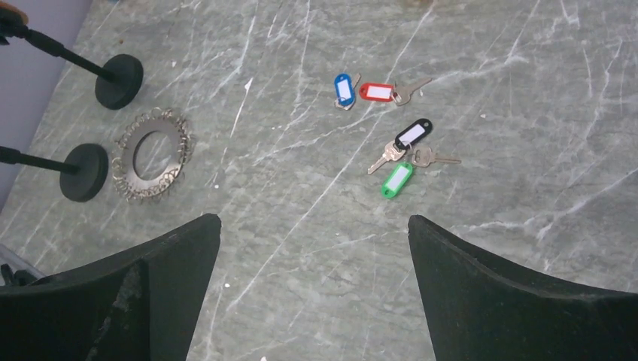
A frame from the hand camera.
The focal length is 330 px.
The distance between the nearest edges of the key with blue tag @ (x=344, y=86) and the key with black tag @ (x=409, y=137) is 8 centimeters.
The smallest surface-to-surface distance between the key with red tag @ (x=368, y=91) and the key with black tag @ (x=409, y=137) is 5 centimeters.
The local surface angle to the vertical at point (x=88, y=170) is 85 deg.
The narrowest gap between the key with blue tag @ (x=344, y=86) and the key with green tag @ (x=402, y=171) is 11 centimeters.
